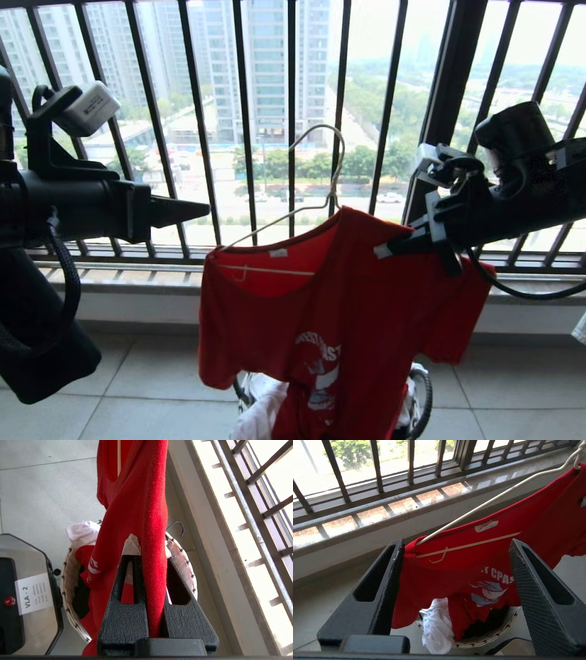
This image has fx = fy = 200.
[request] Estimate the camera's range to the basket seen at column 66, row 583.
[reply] Approximately 50.8 cm.
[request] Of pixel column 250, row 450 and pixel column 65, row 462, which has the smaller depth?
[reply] Pixel column 250, row 450.
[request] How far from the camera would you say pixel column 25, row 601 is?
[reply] Approximately 53.4 cm.
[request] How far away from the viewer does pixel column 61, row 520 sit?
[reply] Approximately 88.5 cm.
